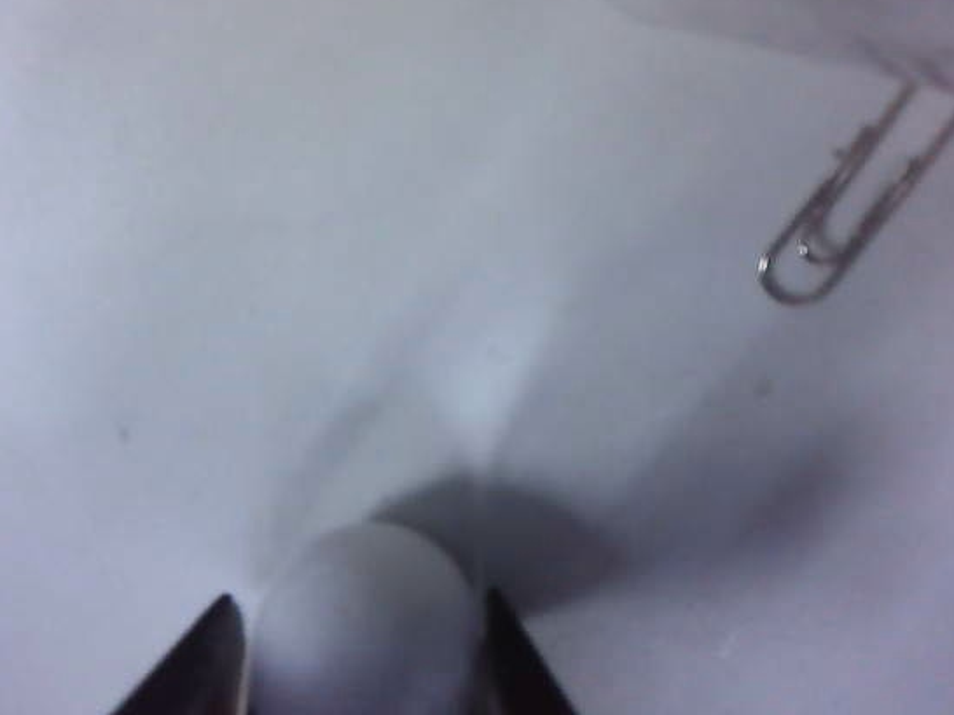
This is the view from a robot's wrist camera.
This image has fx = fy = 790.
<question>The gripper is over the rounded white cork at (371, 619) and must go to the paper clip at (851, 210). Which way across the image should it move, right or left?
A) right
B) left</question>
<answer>A</answer>
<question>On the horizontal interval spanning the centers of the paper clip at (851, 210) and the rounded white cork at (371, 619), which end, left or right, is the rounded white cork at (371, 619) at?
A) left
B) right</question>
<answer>A</answer>
